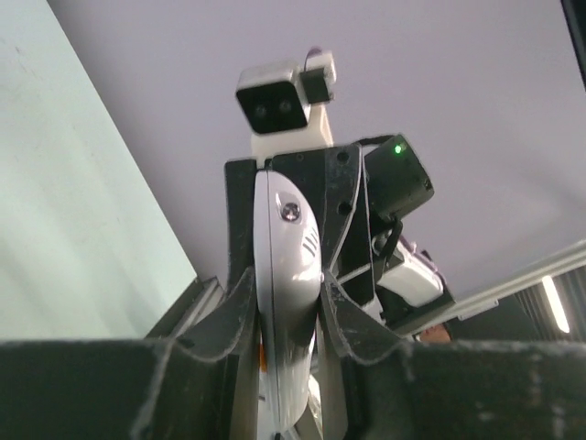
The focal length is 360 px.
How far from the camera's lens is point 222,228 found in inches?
32.87

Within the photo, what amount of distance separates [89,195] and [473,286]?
815 millimetres

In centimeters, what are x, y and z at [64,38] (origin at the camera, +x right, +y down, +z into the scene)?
(-44.9, -35.8, 68.7)

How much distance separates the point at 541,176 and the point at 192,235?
2.610 ft

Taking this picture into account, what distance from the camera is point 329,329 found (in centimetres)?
8.9

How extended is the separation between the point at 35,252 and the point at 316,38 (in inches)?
25.04

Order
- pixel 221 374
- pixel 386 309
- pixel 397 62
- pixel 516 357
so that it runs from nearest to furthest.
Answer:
pixel 516 357 → pixel 221 374 → pixel 386 309 → pixel 397 62

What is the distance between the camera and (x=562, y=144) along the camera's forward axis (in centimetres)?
76.2

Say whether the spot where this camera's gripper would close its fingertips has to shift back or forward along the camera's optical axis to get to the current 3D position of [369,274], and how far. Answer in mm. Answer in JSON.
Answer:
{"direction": "forward", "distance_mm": 78}

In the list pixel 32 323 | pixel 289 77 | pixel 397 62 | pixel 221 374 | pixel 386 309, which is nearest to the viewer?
pixel 221 374

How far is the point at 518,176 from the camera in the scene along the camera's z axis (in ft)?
2.558

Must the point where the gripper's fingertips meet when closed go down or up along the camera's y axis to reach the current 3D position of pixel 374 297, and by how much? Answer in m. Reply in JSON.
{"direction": "down", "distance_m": 0.029}

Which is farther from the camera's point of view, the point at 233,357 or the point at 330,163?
the point at 330,163

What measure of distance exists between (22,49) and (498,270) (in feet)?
3.325

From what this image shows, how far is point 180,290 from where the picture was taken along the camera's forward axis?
0.703 metres

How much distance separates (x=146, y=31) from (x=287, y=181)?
81.4 centimetres

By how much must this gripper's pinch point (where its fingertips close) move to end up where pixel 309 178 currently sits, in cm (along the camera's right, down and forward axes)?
(1.0, -4.6, 8.0)

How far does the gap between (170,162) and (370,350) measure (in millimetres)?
810

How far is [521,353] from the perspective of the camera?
0.113 feet

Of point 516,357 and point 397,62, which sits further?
point 397,62

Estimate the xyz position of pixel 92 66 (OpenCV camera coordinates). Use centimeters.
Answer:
(-44.3, -34.0, 77.1)

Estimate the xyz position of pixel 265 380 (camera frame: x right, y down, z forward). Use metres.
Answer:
(-0.010, 0.054, 0.121)

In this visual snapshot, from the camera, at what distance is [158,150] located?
0.803m

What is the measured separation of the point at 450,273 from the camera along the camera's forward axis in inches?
32.76

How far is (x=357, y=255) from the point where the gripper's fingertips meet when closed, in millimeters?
88

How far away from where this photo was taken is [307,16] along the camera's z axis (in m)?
0.735

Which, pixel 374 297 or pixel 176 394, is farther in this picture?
pixel 374 297
